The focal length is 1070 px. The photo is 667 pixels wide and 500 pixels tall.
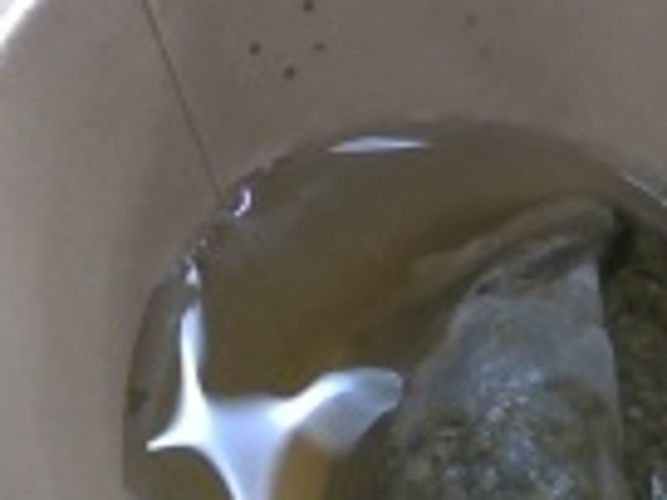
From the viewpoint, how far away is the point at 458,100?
0.119 metres

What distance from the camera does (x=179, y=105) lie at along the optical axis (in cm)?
10.7

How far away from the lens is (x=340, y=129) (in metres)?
0.117

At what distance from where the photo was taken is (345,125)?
11.7 centimetres

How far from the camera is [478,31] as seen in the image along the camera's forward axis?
11.6cm

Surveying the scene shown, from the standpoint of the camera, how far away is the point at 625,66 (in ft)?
0.365
